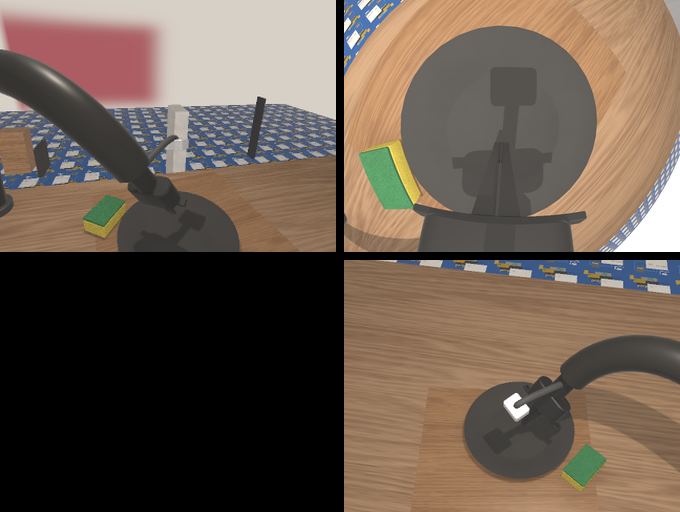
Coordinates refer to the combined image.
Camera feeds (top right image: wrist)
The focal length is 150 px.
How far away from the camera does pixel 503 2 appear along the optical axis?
165mm

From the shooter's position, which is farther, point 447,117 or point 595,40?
point 595,40

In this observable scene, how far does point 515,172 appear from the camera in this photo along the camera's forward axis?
20.9 centimetres

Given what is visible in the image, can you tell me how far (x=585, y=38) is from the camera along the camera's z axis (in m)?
0.201

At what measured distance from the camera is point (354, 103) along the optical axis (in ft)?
0.458

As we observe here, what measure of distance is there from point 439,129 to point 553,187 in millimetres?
184

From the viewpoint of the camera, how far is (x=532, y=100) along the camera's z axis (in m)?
0.196

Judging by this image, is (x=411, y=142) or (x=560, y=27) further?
(x=560, y=27)

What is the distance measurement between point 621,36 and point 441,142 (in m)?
0.384

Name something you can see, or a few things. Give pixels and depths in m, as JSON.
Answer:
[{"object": "plate", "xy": [498, 105], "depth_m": 0.188}, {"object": "sponge", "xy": [390, 175], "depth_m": 0.138}]

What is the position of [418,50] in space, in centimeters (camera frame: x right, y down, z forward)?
(-12.3, -9.9, 15.5)

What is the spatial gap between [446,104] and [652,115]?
1.540 ft

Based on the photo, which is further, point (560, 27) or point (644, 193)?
point (644, 193)

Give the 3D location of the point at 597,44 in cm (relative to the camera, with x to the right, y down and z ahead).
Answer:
(14.8, -14.3, 20.7)

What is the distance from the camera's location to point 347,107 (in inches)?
5.37

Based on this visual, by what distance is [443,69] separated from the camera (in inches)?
6.06

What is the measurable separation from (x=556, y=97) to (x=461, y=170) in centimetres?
16.4

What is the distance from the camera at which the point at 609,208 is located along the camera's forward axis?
297 mm
